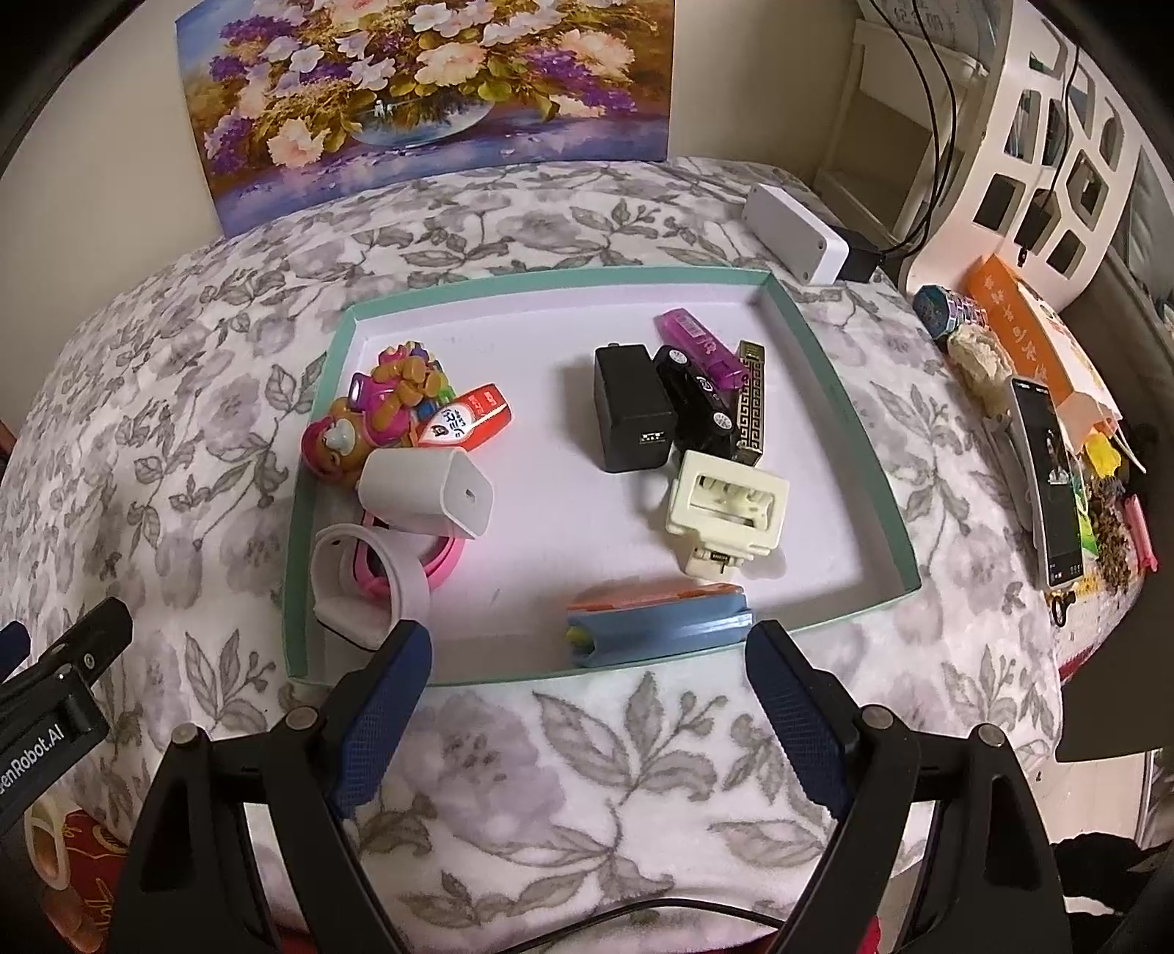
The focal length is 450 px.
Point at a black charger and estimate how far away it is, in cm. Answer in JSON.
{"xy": [633, 419], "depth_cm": 18.7}
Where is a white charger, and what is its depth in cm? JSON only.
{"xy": [434, 492], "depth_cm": 15.3}
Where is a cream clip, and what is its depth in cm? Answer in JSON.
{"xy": [727, 507], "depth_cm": 19.2}
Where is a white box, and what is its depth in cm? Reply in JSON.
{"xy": [797, 232], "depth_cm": 29.0}
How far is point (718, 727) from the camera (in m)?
0.17
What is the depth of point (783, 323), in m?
0.26
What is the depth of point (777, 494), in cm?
18.5
